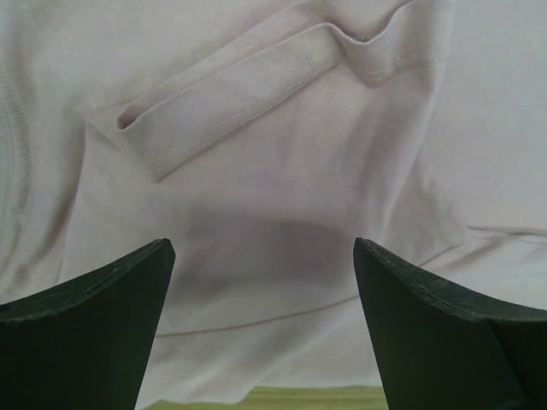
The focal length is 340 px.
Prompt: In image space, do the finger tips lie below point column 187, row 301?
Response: no

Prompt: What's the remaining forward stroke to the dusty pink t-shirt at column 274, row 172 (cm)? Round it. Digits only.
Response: 4

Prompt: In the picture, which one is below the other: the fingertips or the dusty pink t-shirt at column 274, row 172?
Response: the fingertips

